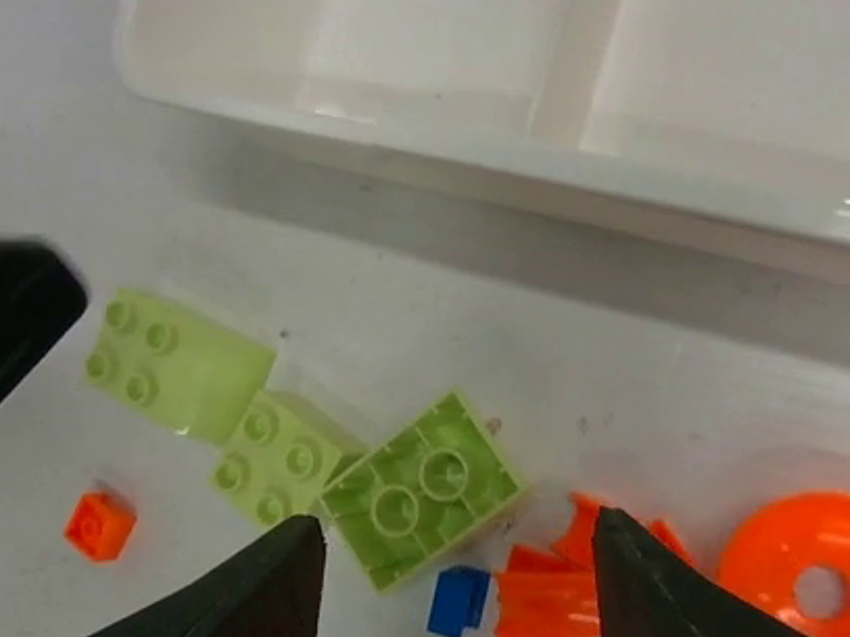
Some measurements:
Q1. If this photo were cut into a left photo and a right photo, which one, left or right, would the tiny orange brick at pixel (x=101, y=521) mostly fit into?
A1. Left

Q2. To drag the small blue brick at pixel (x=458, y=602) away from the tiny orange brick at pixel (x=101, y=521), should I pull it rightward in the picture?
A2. Yes

